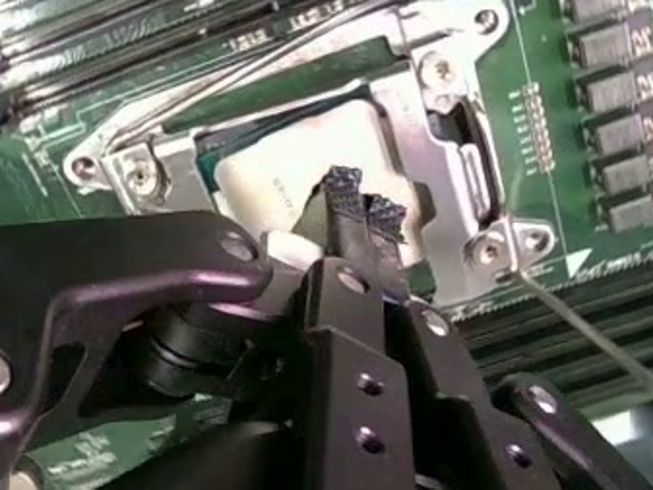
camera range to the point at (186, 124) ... 0.169m
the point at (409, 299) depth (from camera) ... 0.129m
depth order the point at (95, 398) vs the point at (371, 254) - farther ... the point at (371, 254)
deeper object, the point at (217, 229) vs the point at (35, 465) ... the point at (35, 465)
